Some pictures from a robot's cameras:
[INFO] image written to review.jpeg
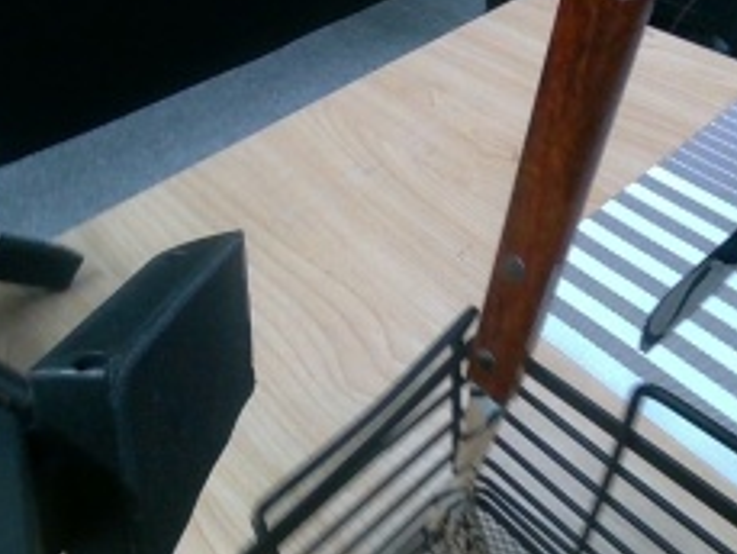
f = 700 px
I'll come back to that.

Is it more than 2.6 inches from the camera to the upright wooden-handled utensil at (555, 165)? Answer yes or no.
Yes.
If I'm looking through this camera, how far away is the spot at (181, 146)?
About 57.8 inches.
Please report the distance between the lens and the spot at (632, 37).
About 4.6 inches.
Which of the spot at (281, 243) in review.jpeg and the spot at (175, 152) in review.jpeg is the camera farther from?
The spot at (175, 152) in review.jpeg.
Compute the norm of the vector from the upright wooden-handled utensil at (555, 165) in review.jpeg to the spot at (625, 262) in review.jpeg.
About 9.7 inches.
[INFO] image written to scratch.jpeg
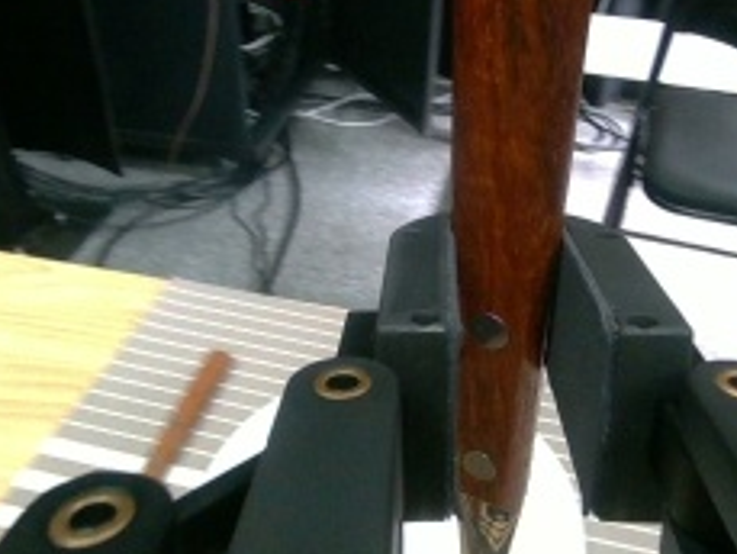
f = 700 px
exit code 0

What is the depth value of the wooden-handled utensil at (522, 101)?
About 3.0 inches.
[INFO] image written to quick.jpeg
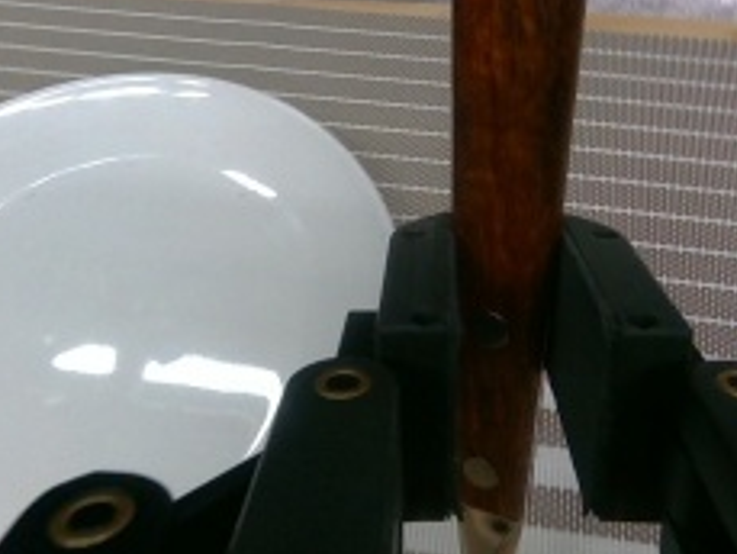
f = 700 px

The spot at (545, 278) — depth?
About 3.6 inches.
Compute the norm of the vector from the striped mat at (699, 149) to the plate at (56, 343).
About 9.0 inches.
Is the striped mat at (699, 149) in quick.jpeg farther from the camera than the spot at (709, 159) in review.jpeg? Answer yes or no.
No.
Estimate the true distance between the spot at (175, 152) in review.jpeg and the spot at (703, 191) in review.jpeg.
About 48.6 inches.
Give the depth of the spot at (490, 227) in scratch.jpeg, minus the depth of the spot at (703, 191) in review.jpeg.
-11.9 inches.
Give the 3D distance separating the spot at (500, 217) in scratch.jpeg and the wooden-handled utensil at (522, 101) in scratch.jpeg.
About 0.6 inches.
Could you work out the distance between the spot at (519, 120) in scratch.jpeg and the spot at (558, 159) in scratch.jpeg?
About 0.3 inches.
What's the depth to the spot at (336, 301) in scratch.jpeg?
About 56.5 inches.
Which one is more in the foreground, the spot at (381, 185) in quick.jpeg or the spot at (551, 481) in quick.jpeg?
The spot at (551, 481) in quick.jpeg.
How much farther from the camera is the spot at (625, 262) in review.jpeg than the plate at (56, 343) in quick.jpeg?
4.9 inches.
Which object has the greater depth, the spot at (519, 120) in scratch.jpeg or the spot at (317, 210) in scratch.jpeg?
The spot at (317, 210) in scratch.jpeg.
